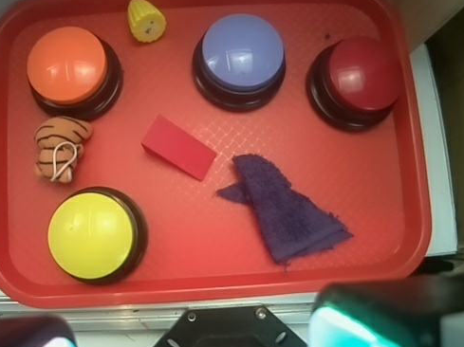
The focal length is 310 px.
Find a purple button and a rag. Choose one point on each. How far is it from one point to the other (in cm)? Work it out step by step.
Purple button: pixel (241, 55), depth ≈ 27.1 cm
Rag: pixel (285, 207), depth ≈ 28.9 cm
Offset in the image plane ≈ 14.0 cm
Depth offset = 28.9 − 27.1 = 1.8 cm
Total distance = √(offset in the image plane² + depth offset²) = √(14.0² + 1.8²) = 14.1 cm
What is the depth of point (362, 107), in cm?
27.7
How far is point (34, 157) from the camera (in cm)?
30.0
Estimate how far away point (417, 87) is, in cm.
31.2
